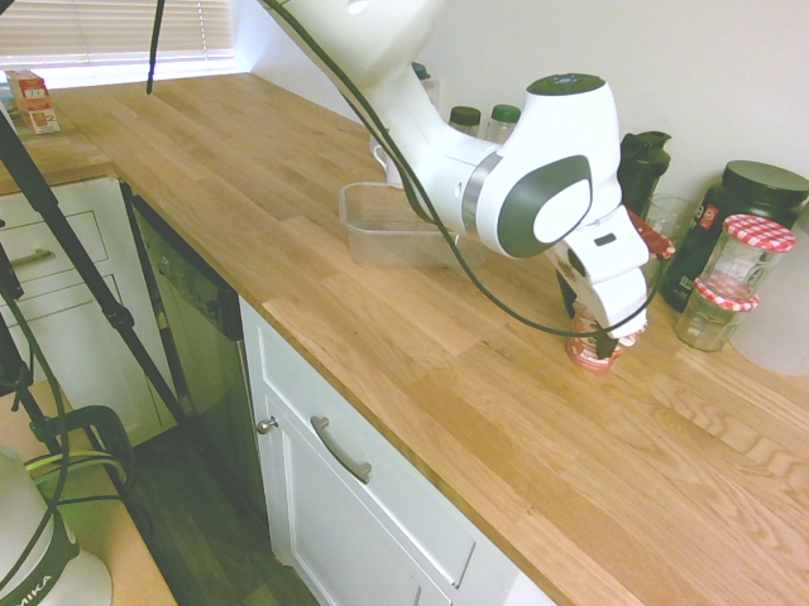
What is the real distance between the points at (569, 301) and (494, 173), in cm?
30.1
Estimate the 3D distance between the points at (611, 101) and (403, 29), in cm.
23.5
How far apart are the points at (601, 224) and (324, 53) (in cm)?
32.0
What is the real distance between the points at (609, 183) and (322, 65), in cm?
29.6
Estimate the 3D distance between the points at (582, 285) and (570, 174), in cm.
17.7
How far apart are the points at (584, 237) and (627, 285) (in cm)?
6.3
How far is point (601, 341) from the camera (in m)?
0.591
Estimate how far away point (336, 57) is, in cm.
30.4
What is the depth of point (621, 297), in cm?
49.2
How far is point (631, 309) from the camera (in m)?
0.500
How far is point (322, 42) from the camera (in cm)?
29.4
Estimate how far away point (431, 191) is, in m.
0.487
